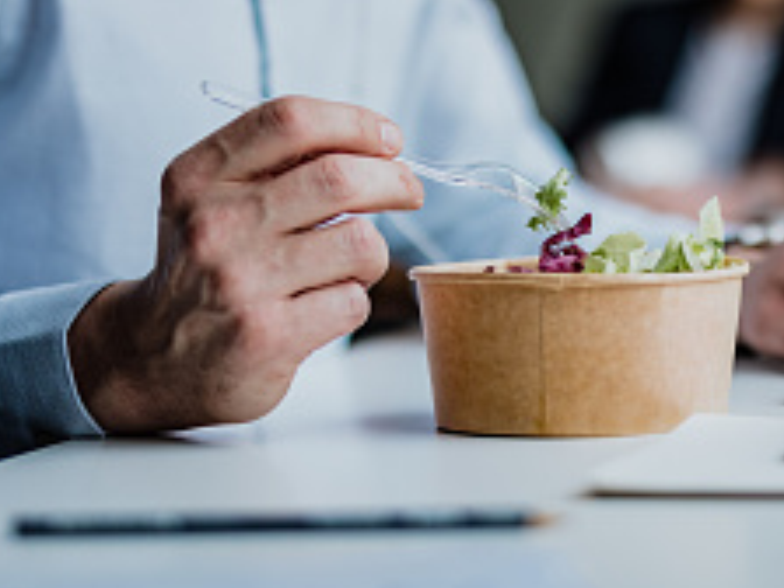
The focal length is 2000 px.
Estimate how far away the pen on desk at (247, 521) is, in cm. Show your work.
Opposite edges: (9, 525), (552, 518)
Physical size ~ 19.5 cm
Size in the image = sqrt((552 - 9)**2 + (525 - 518)**2) = 543 px
Distance = focal length * physical size / size in the image = 2000 * 19.5 / 543 = 71.8 cm
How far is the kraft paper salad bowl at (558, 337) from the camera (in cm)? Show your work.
Opposite edges: (425, 345), (736, 347)
Physical size ~ 14.8 cm
Size in the image = sqrt((736 - 425)**2 + (347 - 345)**2) = 311 px
Distance = focal length * physical size / size in the image = 2000 * 14.8 / 311 = 95.2 cm
